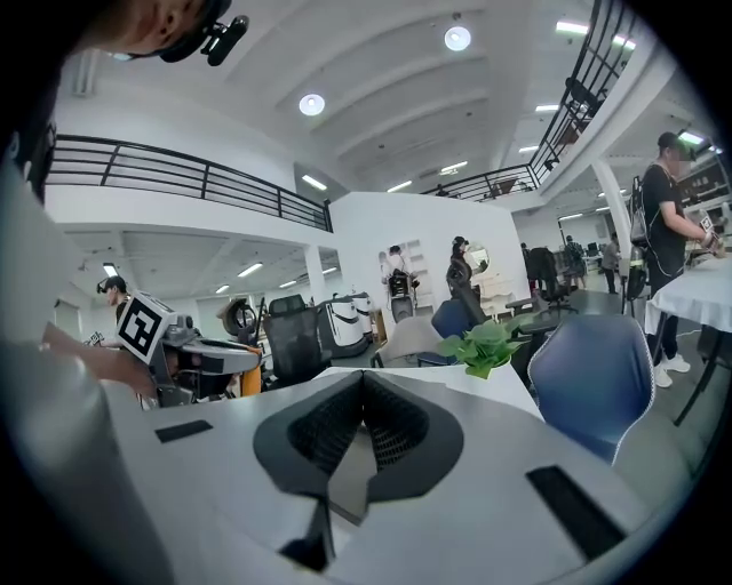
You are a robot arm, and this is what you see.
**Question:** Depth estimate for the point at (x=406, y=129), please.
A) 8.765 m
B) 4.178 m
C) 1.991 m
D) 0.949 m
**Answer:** B

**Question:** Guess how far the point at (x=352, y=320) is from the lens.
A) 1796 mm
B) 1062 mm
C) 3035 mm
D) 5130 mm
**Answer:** C

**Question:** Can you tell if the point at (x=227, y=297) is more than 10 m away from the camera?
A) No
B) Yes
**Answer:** A

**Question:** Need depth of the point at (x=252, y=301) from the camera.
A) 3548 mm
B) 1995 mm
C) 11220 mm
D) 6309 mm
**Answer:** D

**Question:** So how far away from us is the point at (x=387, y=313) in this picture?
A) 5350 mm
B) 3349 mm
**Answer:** B

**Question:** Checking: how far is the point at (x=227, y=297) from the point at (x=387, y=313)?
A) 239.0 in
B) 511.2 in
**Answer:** A

